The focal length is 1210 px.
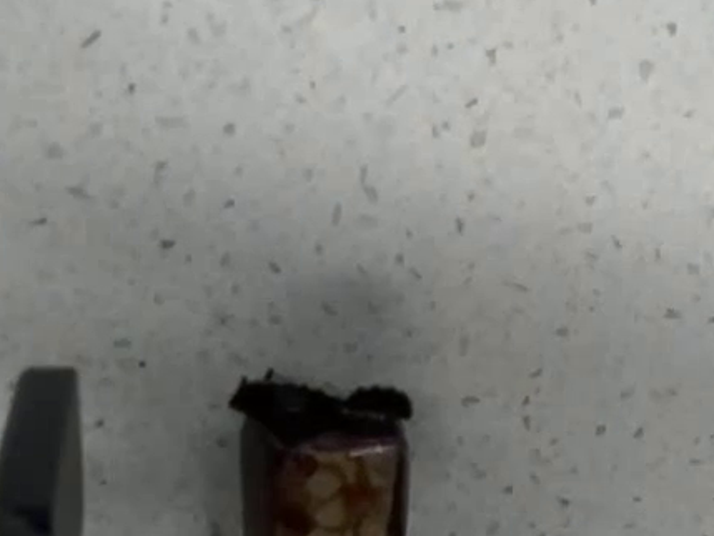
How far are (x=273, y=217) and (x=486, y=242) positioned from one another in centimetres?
4.3

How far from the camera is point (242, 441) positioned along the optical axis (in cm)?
22.3

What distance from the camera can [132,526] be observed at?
0.770 feet

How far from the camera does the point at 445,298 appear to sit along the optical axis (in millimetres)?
239

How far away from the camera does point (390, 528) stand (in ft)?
0.739

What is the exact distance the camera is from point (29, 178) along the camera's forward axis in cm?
20.6

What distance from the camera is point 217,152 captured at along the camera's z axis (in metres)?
0.215

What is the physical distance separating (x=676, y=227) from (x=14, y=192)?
0.422 ft

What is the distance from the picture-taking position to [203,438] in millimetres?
233

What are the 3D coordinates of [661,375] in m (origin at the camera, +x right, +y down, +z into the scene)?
(0.061, 0.022, 0.261)

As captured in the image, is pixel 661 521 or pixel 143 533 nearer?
pixel 143 533

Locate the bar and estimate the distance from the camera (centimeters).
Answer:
(332, 518), 22.0 centimeters

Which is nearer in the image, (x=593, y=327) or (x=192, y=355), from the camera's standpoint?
(x=192, y=355)

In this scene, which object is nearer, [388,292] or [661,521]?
[388,292]

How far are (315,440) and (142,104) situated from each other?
2.65 inches

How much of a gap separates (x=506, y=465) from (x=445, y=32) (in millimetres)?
91

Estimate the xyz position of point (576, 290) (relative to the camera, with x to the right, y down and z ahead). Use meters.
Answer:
(0.042, 0.004, 0.247)

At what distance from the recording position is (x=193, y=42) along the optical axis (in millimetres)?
207
